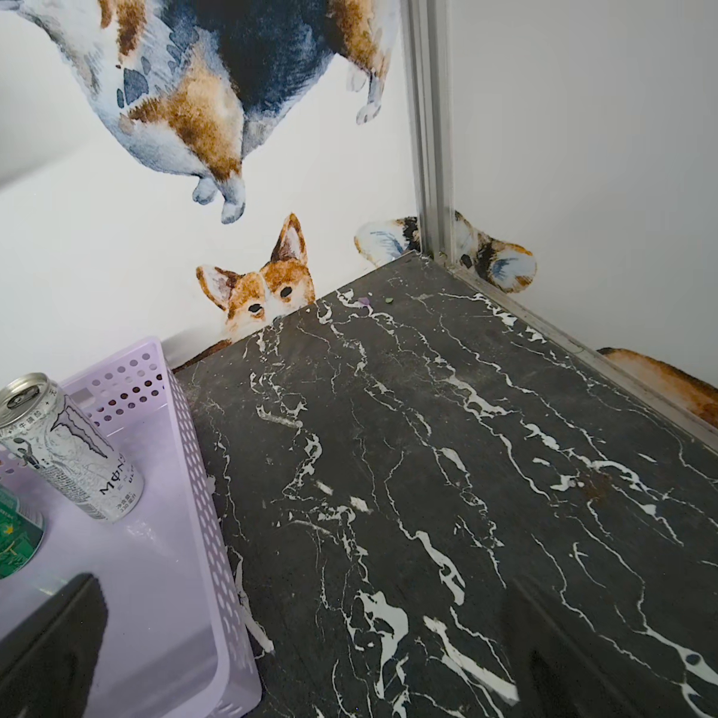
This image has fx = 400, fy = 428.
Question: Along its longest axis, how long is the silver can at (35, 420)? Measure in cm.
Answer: 14.9 cm, roughly.

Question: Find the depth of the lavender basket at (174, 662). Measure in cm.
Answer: Roughly 29.5 cm from the viewpoint.

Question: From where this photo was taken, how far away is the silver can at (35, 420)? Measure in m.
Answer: Its depth is about 0.306 m.

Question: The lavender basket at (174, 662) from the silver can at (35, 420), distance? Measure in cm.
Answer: 19.8 cm

